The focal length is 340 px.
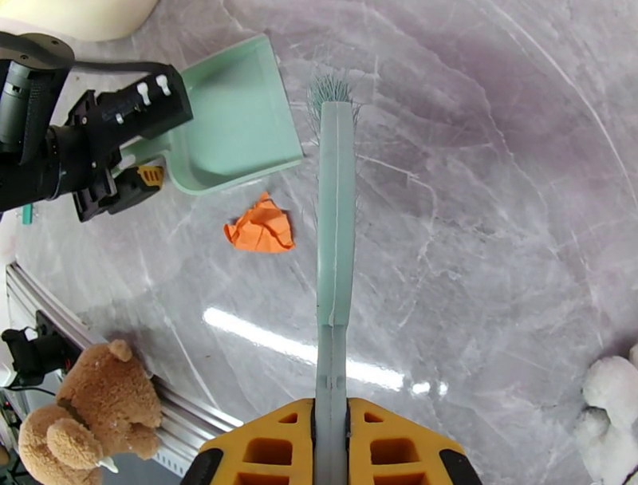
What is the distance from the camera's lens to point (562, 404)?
0.787ft

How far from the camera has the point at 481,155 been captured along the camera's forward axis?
0.252m

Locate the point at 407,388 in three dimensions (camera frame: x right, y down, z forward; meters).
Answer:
(0.072, 0.131, 0.279)

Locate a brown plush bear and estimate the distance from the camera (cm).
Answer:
(80, 415), 25.5 cm

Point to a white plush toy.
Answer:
[614,407]

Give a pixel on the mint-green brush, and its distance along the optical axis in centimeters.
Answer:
(336,199), 8.6 centimeters

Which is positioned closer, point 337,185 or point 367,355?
point 337,185

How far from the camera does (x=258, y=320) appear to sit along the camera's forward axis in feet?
1.015

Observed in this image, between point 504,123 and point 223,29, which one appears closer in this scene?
point 504,123

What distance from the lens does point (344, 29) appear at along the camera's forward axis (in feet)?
0.888

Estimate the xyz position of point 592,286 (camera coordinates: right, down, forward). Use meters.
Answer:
(0.243, 0.040, 0.231)

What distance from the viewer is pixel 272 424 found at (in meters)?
0.074

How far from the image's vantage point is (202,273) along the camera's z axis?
1.056 feet

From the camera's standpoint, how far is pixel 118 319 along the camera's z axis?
1.194 ft

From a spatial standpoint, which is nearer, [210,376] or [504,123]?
[504,123]

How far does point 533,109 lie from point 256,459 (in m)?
0.312

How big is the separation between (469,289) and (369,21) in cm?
26.0

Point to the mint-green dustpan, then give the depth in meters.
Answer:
(230,120), 0.304 meters

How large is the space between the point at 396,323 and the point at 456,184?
126mm

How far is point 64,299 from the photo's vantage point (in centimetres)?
40.2

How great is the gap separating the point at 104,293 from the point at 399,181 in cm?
38.6
